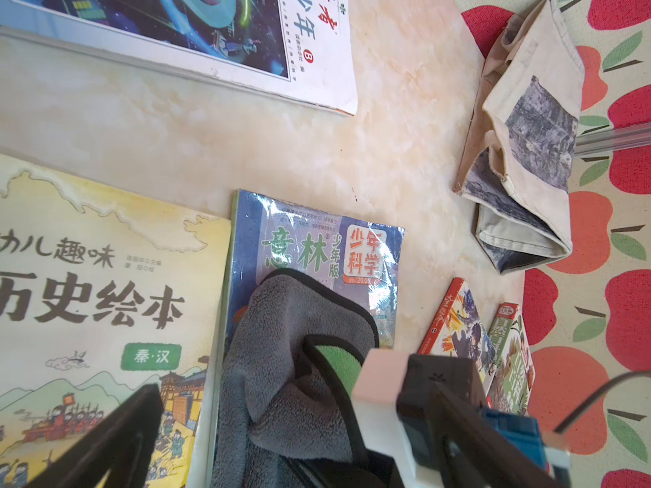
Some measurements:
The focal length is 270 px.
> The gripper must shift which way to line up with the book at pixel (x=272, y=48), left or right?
left
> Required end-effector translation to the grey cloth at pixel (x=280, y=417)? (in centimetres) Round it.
left 1, then down 7, then forward 4
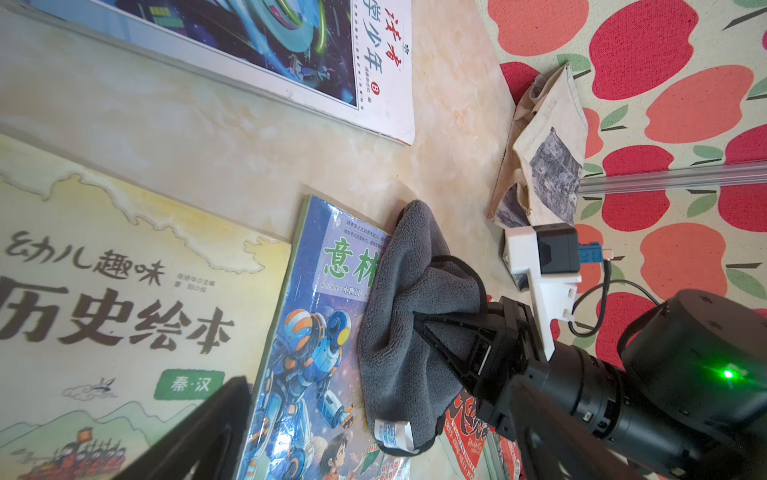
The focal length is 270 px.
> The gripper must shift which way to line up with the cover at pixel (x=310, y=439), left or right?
left
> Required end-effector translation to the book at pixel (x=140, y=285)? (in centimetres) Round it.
left 12, then up 1, then forward 5
